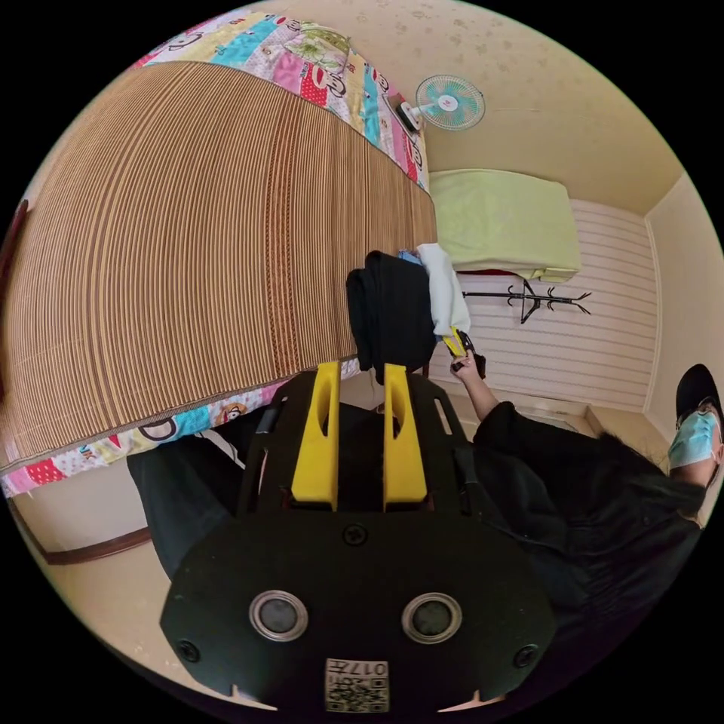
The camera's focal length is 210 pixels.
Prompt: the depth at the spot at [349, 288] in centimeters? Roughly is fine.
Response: 57

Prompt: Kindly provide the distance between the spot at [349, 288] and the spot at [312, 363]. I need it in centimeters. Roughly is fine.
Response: 23

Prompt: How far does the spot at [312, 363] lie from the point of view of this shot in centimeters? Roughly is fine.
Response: 53

